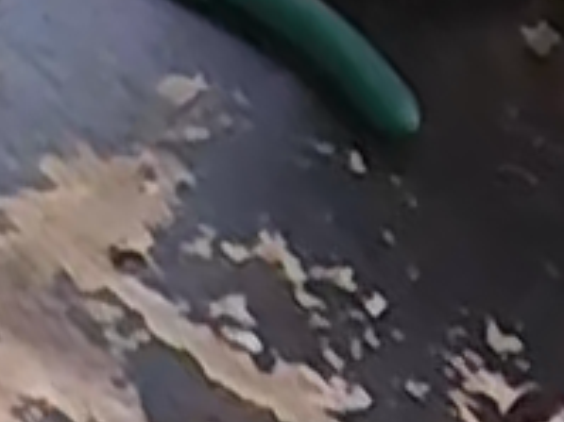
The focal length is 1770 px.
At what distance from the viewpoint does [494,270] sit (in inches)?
15.87

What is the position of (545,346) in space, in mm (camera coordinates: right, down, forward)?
(57, 30, 391)

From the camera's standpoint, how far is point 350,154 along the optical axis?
0.423 metres

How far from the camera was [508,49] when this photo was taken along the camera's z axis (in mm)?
455

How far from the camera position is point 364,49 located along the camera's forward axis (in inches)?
17.15

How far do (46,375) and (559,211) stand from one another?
0.127 m

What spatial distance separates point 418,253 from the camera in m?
0.404

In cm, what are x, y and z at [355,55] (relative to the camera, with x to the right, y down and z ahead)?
(1.8, -3.8, 43.4)

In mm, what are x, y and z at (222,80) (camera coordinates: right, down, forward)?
(-15, -32, 437)

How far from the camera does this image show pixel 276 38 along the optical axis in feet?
1.465

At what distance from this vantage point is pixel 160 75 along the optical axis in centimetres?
43.7

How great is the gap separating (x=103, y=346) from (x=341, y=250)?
61 millimetres

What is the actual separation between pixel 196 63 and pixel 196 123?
2.4 centimetres

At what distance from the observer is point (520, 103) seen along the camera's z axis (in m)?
0.441

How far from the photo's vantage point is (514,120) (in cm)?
43.6
